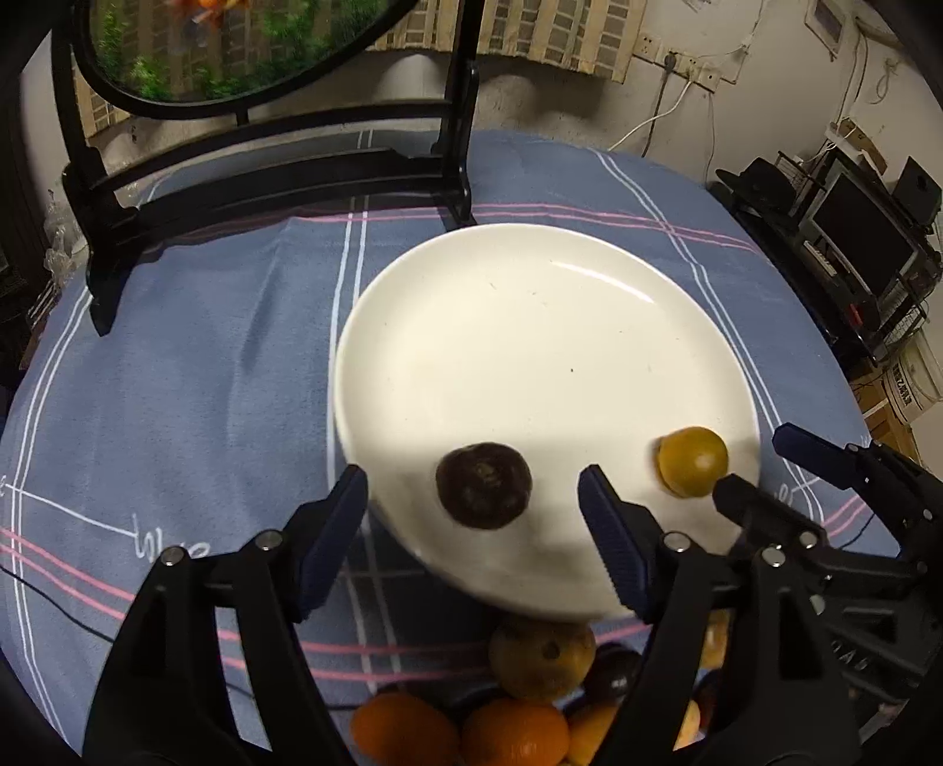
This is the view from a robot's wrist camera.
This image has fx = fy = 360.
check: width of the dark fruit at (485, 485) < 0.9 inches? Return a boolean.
False
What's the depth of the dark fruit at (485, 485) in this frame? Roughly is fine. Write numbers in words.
Six inches.
